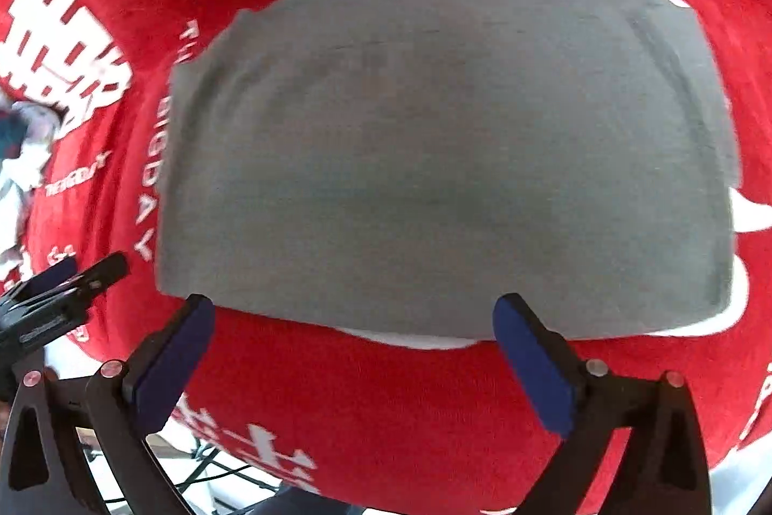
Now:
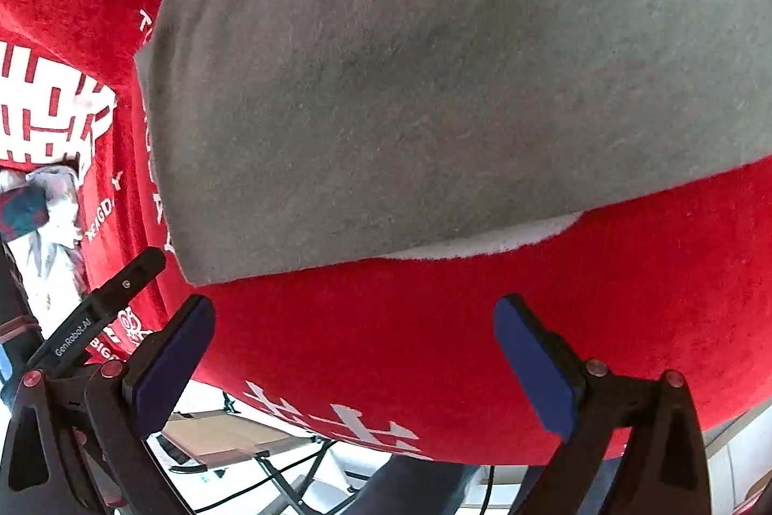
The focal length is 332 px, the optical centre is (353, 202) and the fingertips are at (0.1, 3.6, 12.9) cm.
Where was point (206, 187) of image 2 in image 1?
[210, 224]
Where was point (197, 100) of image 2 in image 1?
[229, 150]
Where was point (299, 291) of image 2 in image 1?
[256, 331]
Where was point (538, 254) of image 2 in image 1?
[444, 358]
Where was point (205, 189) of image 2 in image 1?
[208, 224]
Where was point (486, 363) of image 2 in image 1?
[388, 421]
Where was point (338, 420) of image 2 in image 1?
[248, 439]
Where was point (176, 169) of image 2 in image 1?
[186, 195]
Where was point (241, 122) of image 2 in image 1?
[266, 192]
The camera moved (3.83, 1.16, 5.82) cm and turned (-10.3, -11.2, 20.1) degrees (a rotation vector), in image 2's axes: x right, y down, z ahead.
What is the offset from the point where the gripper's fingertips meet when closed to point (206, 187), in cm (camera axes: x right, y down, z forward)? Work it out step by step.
Same point in image 1: (210, 224)
Lens distortion: small
With the camera's turn undone = (210, 224) rotated by (10.3, 11.2, -20.1) degrees = (286, 200)
Disparity in x = 286 − 206 = 80 px
Pixels from centre = 286 − 353 = -67 px
Depth = (focal length × move right − pixels from centre × move ahead) ÷ disparity = (332 × 3.83 − (-67) × 5.82) ÷ 80 = (1271.56 − (-389.94)) ÷ 80 = 1661.5 ÷ 80 = 20.8 cm
Right of the camera ≈ -9.9 cm
Down from the camera ≈ -1.0 cm
Offset = (right, down, depth) − fingertips = (-9.9, -1.0, 20.8) − (0.1, 3.6, 12.9) = (-10.0, -4.6, 7.9) cm
Is that point where the fingertips would close? no
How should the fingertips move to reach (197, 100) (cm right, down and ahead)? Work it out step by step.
Same point in image 1: (229, 150)
Lens distortion: too large to triangulate
Estimated depth ≈ 20.0 cm
Right of the camera ≈ -10.6 cm
Down from the camera ≈ -6.9 cm
Offset = (right, down, depth) − fingertips = (-10.6, -6.9, 20.0) − (0.1, 3.6, 12.9) = (-10.7, -10.5, 7.1) cm
Is that point where the fingertips would close? no
